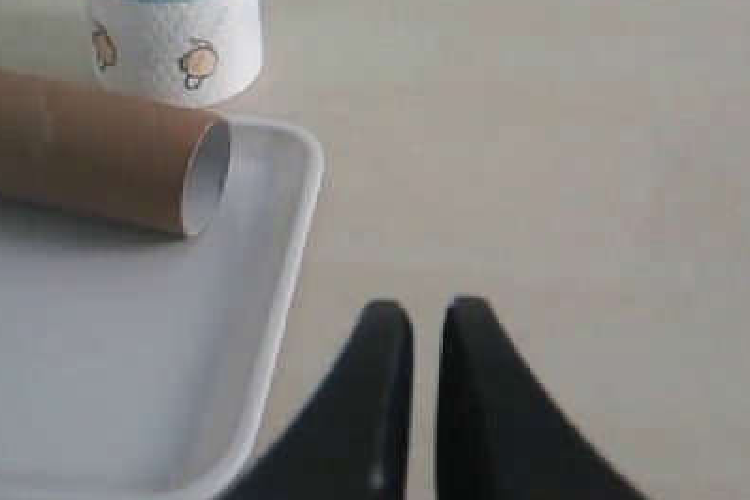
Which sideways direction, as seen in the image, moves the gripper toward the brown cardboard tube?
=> left
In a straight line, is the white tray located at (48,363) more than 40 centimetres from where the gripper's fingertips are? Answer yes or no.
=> no
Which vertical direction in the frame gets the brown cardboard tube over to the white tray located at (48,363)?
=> down
